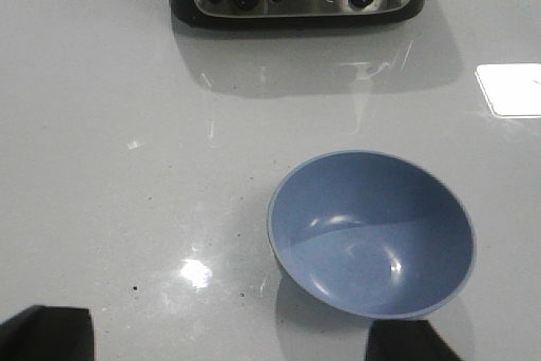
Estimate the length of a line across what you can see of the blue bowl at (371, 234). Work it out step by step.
Real size ~ 13.2 cm
Edge pixels: (269, 207), (473, 263)
Size in the image = sqrt((473 - 269)**2 + (263 - 207)**2) = 212 px
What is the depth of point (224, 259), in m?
0.391
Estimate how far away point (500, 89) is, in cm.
50.4
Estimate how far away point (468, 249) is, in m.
0.331
